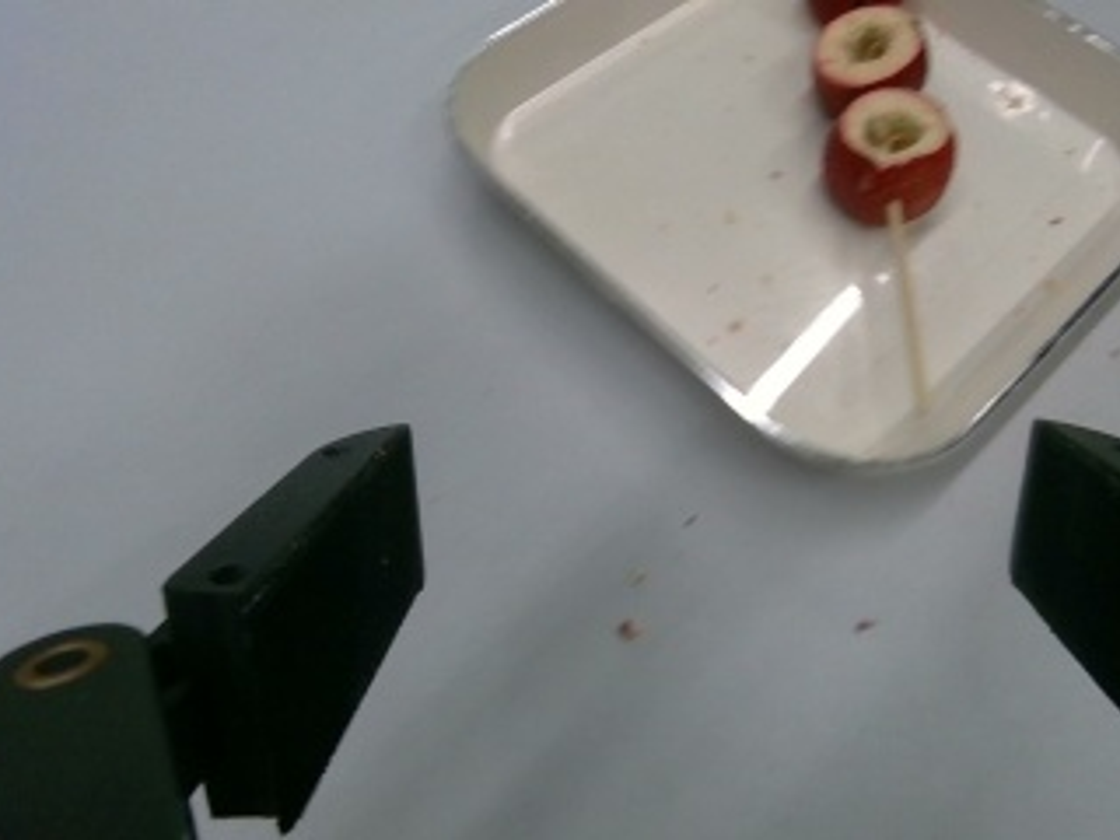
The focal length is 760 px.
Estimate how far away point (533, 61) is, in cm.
20.1
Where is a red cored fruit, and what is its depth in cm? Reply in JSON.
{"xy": [890, 141], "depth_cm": 17.9}
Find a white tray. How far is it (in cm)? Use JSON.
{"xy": [638, 120], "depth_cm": 20.4}
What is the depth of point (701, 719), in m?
0.143
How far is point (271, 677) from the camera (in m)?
0.065
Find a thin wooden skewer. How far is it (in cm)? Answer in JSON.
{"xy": [897, 211], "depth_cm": 18.2}
